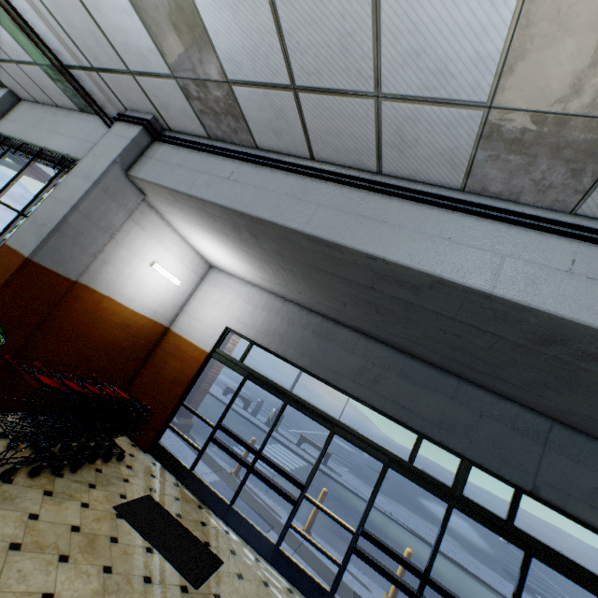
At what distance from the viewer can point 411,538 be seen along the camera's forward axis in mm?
11211

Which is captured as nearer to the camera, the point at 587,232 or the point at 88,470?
the point at 587,232

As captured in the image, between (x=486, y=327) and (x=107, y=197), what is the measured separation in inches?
212

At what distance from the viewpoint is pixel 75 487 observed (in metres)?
3.96

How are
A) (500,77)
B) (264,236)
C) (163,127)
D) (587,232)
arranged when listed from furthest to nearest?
(163,127)
(264,236)
(587,232)
(500,77)

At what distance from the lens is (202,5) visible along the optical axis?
8.84ft

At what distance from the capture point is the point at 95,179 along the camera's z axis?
14.2 ft

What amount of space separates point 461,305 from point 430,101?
5.97 feet

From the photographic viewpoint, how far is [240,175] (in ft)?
13.0

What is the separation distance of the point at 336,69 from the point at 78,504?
18.3 ft

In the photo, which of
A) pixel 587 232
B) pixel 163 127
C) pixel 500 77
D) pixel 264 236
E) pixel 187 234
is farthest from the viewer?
pixel 187 234

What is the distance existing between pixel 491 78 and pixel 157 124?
4667 millimetres

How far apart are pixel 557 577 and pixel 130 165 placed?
39517mm

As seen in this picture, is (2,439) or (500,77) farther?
(2,439)

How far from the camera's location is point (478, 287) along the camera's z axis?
258cm

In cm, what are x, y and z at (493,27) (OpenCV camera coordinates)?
(121, -168, 186)

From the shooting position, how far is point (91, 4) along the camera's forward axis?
3354mm

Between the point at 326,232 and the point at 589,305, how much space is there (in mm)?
2285

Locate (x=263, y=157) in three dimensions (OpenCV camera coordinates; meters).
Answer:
(-0.46, -1.85, 3.91)

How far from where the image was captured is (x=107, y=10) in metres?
3.31

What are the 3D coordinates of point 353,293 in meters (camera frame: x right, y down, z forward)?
(0.76, -0.07, 4.14)

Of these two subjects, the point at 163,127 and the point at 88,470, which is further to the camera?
the point at 163,127

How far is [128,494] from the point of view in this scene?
4.41m
